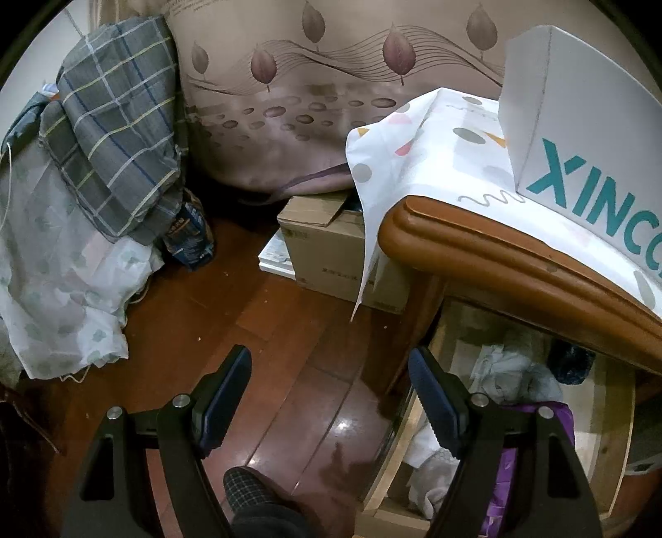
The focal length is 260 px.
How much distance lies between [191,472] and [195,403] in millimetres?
29

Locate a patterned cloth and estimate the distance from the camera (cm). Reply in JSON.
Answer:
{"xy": [430, 153], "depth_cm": 15.2}

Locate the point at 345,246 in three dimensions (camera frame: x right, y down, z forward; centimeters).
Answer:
(3.0, -6.8, 50.1)

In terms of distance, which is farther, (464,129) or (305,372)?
(305,372)

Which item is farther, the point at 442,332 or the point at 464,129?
the point at 442,332

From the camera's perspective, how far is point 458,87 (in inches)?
12.24

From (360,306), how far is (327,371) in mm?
188

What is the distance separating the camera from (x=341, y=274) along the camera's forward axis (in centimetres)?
58.1

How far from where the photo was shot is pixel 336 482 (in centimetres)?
40.8

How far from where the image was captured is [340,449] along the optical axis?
45.0 centimetres

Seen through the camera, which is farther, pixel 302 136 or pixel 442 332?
pixel 302 136

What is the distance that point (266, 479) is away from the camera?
1.365 ft

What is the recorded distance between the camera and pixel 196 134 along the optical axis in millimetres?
613

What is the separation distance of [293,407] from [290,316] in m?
0.23

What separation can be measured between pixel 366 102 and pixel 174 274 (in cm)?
80.9

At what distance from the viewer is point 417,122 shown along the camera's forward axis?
0.33 meters

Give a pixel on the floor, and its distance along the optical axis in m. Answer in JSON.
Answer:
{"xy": [232, 315], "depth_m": 0.673}

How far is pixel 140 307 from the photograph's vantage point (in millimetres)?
721

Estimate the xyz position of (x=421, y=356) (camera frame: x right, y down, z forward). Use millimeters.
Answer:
(39, 32, 101)
